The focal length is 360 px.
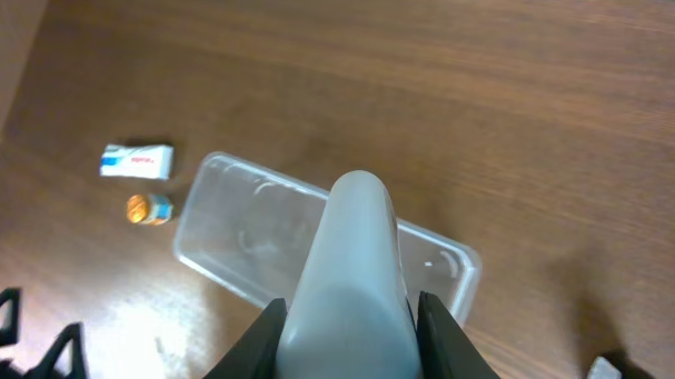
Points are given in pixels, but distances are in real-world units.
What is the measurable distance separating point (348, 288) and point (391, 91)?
409 mm

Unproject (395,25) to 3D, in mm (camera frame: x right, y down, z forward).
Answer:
(76, -216, 470)

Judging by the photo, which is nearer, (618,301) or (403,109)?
(618,301)

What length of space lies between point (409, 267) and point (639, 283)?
0.717 feet

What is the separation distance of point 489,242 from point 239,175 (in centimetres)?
34.3

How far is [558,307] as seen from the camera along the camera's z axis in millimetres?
362

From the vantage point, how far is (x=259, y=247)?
1.621 feet

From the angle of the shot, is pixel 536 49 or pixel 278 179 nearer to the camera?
pixel 536 49

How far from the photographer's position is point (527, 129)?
0.40 meters

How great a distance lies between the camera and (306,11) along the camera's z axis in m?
0.52

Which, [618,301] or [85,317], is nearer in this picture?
[618,301]

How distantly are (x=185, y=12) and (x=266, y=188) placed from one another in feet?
1.18

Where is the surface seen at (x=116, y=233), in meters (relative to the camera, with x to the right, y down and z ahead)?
(-0.368, 0.074, 0.597)

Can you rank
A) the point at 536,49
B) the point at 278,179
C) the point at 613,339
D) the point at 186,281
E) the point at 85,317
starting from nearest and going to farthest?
the point at 613,339 → the point at 536,49 → the point at 278,179 → the point at 186,281 → the point at 85,317

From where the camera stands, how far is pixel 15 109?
0.75 m

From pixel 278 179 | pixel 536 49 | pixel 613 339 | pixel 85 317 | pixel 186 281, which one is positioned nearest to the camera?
pixel 613 339

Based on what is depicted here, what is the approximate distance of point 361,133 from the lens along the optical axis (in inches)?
18.29

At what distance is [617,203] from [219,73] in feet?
1.79

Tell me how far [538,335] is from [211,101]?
0.53 m

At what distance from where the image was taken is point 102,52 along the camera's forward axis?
2.216 feet

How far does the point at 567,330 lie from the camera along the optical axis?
1.170 ft

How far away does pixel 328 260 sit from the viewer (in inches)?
3.79

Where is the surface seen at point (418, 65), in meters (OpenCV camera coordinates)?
(0.102, -0.156, 0.451)
